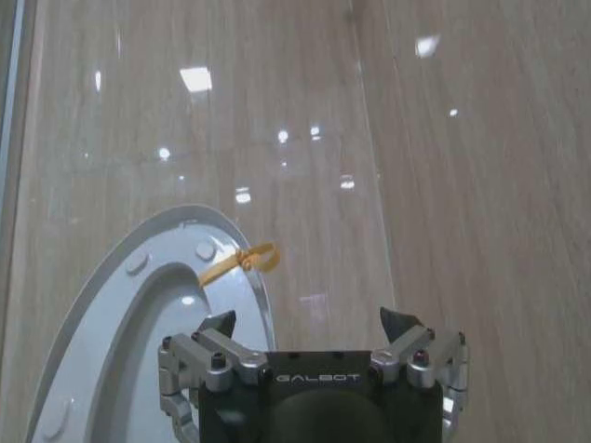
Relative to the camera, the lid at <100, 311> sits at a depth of 52.5 centimetres.
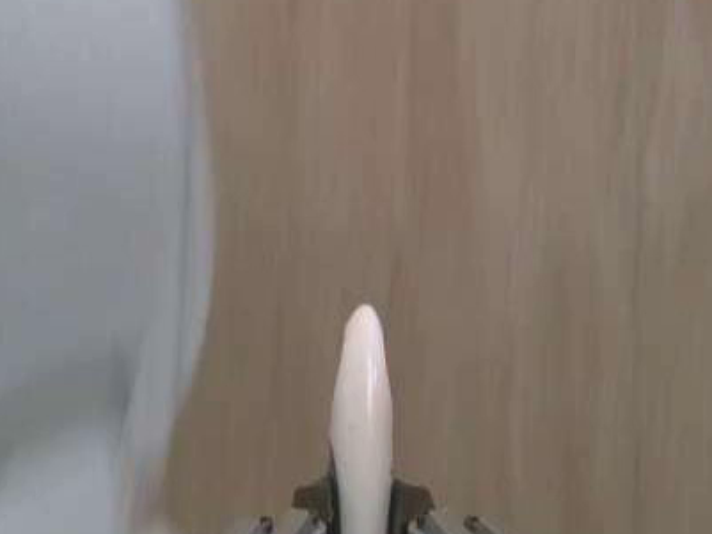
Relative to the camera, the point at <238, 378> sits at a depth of 52.6 centimetres.
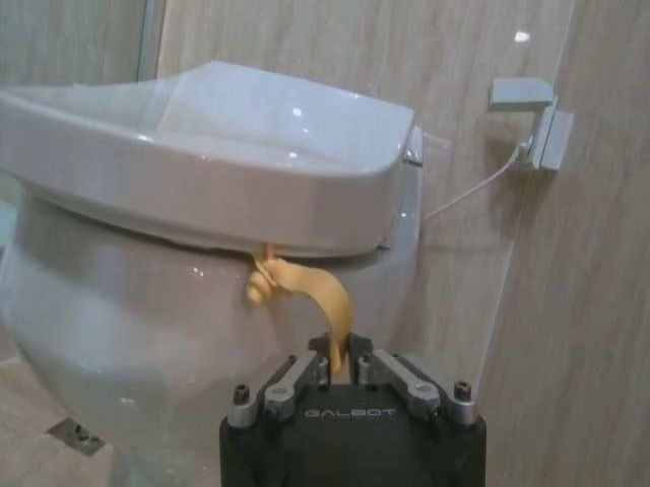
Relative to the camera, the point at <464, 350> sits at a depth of 71.4 centimetres.
